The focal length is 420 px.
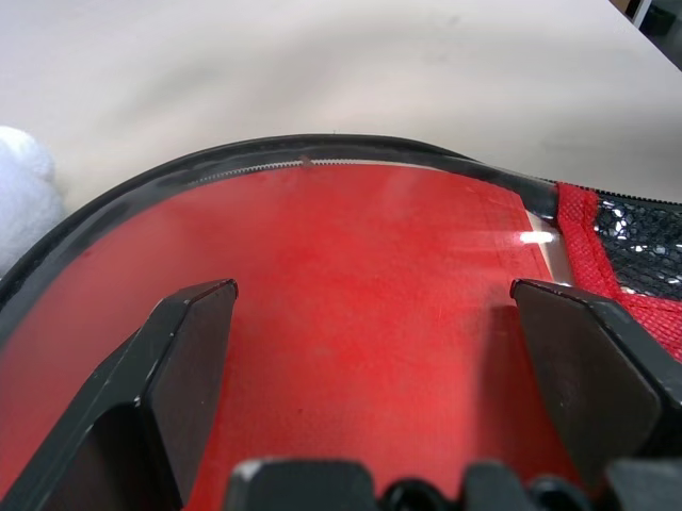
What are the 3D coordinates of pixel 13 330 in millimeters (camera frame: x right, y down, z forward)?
(-87, 19, 110)

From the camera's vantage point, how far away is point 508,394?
92 millimetres

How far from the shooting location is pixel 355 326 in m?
0.11

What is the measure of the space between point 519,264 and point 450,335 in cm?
3.1

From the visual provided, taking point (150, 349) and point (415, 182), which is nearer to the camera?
point (150, 349)

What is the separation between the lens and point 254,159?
150 mm

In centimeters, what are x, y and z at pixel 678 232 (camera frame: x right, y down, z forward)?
(10.3, -0.8, 12.6)

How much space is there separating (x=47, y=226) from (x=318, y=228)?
0.354ft

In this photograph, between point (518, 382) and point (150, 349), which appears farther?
point (518, 382)

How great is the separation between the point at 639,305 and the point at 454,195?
0.193ft

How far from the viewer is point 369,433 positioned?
0.292ft

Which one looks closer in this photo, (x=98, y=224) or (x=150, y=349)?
(x=150, y=349)

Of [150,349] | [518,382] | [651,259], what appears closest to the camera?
[150,349]

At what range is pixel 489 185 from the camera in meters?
0.13

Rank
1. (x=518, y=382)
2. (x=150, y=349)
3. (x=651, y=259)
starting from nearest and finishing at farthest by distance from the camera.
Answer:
(x=150, y=349) → (x=518, y=382) → (x=651, y=259)

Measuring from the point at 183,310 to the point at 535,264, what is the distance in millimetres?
91

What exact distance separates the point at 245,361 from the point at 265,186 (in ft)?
0.21

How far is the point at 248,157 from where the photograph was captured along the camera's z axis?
0.495ft

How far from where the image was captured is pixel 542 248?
122 millimetres

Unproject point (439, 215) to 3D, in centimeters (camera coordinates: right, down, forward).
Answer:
(3.0, -1.3, 12.8)

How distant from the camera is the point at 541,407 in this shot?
0.295 ft

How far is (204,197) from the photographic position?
140 mm

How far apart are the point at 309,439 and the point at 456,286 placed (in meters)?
0.05
